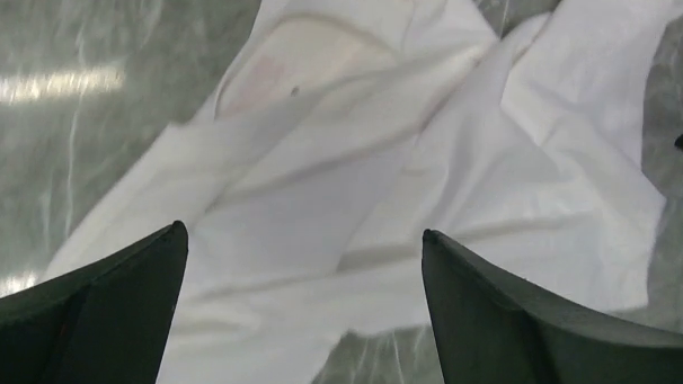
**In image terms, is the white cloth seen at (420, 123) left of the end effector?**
No.

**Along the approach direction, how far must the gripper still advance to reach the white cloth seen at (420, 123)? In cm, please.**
About 17.9 cm.

